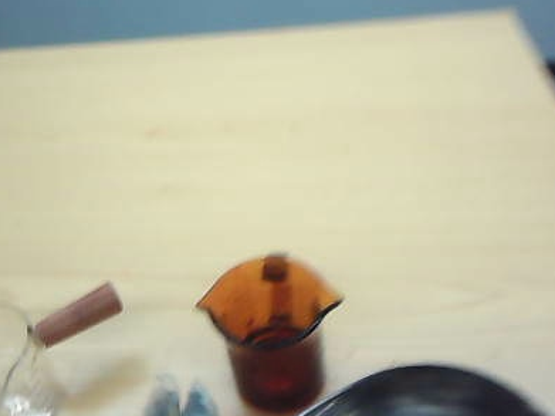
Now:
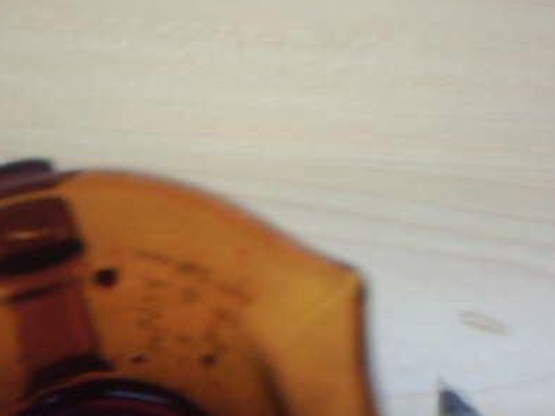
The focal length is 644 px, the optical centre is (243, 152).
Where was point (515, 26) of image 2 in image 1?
[436, 176]
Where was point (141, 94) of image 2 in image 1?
[261, 228]
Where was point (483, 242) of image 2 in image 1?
[397, 273]
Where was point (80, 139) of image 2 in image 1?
[239, 248]
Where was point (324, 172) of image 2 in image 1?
[335, 252]
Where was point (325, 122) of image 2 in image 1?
[337, 232]
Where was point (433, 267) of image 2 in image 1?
[374, 284]
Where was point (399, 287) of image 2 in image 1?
[359, 291]
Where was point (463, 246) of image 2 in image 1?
[388, 275]
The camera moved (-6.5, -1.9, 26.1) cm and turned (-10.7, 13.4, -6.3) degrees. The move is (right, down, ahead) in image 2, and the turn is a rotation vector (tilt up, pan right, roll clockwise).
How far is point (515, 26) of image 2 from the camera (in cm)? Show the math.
In image 1: (436, 176)
Lens distortion: small
Corrected for the turn = (436, 176) rotated by (10.7, -13.4, 6.3) degrees = (284, 69)
Disparity in x = 284 − 515 = -231 px
Pixels from centre = 284 − 243 = 41 px
Depth = (focal length × move right − pixels from centre × move ahead) ÷ disparity = (644 × (-6.5) − 41 × 26.1) ÷ (-231) = (-4186 − 1070.1) ÷ (-231) = -5256.1 ÷ (-231) = 22.8 cm
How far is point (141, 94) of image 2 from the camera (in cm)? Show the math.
In image 1: (261, 228)
Lens distortion: small
Corrected for the turn = (261, 228) rotated by (10.7, -13.4, 6.3) degrees = (107, 100)
Disparity in x = 107 − 141 = -34 px
Pixels from centre = 107 − 243 = -136 px
Depth = (focal length × move right − pixels from centre × move ahead) ÷ disparity = (644 × (-6.5) − (-136) × 26.1) ÷ (-34) = (-4186 − (-3549.6)) ÷ (-34) = -636.4 ÷ (-34) = 18.7 cm
